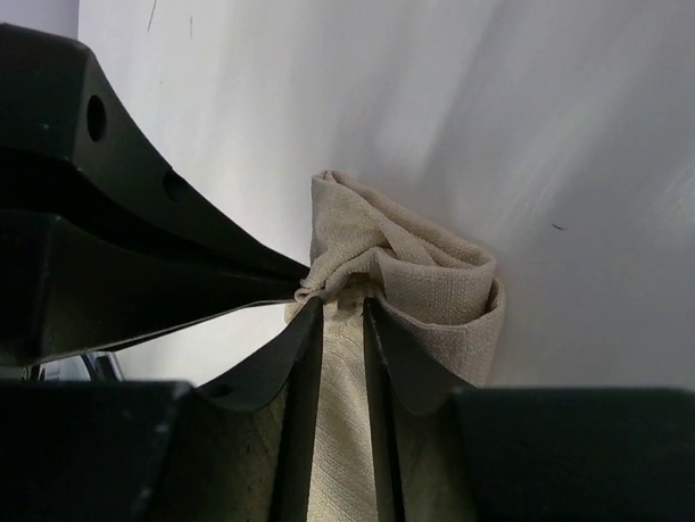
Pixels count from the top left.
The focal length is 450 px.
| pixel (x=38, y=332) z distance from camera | 63 millimeters |
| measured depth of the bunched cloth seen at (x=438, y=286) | 118 millimeters |
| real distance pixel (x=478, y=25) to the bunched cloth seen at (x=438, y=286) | 73 millimeters |
